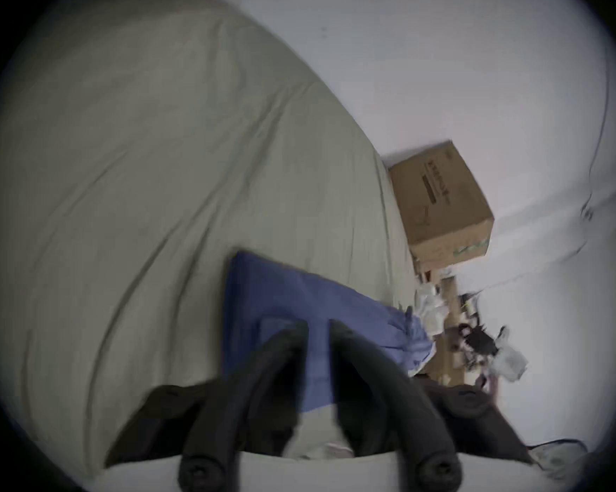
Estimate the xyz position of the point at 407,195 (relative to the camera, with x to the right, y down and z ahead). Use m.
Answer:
(0.583, -0.292, 1.050)

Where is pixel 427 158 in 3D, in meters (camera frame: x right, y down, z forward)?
(0.755, -0.559, 1.037)

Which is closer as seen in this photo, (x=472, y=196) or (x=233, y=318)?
(x=233, y=318)

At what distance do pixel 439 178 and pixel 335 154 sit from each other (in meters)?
0.86

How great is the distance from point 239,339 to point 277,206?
15.4cm

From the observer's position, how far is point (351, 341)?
0.267 feet

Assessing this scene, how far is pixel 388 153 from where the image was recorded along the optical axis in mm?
1119

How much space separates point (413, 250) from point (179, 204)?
1.09 meters

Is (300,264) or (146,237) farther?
(300,264)

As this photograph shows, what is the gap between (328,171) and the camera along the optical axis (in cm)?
38.1

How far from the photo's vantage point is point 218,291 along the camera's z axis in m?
0.15

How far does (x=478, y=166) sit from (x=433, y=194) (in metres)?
0.69

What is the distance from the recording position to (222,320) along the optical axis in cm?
14.7

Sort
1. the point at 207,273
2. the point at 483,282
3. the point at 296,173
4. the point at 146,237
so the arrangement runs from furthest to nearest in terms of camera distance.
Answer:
the point at 483,282
the point at 296,173
the point at 207,273
the point at 146,237

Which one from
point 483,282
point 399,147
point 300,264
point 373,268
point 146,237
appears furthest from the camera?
point 483,282

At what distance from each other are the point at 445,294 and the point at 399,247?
4.181ft

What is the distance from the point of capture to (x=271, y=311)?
179 mm

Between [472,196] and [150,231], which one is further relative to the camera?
[472,196]

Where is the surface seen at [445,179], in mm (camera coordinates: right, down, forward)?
(780, -377, 915)

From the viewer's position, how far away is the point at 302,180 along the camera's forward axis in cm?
29.7

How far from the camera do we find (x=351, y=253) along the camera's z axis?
0.36 meters

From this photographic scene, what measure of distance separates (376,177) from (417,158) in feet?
1.92

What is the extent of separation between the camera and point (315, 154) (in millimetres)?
357
